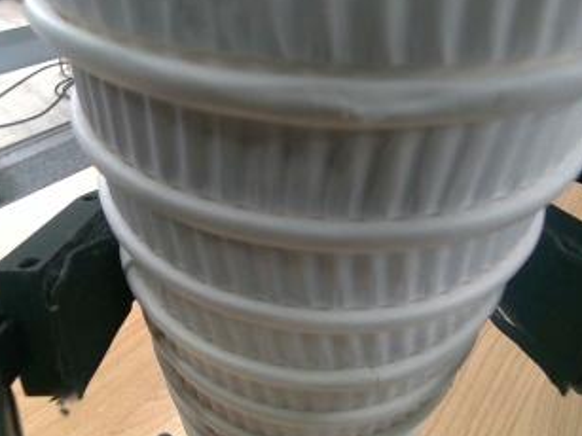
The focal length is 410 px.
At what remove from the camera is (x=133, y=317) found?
30.6 cm

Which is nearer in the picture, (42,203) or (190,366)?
(190,366)

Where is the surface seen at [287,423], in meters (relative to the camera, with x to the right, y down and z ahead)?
(-0.001, 0.034, 0.068)

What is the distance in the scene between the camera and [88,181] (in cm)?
42.9

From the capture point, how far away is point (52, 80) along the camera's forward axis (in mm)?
1987

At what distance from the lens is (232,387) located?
0.067 m

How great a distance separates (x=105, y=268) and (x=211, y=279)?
0.117ft

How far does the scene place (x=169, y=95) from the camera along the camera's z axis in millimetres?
38

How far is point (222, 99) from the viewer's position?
0.119 ft

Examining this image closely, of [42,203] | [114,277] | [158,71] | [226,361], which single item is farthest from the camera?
[42,203]

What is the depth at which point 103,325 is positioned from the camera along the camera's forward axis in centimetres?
7.9

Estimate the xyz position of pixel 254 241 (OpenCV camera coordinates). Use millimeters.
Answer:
(-4, 3, 45)

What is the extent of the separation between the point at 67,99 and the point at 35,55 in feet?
1.061

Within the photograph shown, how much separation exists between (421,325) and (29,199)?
1.478ft

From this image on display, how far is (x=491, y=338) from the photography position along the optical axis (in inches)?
11.96

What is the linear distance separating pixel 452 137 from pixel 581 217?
1.501ft

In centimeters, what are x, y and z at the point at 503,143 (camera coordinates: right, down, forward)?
(2.0, -0.7, 3.9)

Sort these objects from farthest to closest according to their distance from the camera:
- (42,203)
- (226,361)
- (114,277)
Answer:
(42,203)
(114,277)
(226,361)

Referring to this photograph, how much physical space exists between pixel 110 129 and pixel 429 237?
37mm

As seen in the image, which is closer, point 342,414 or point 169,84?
point 169,84

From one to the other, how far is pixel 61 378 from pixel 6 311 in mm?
15

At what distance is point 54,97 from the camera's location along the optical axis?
1.857m

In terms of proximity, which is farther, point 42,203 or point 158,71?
point 42,203
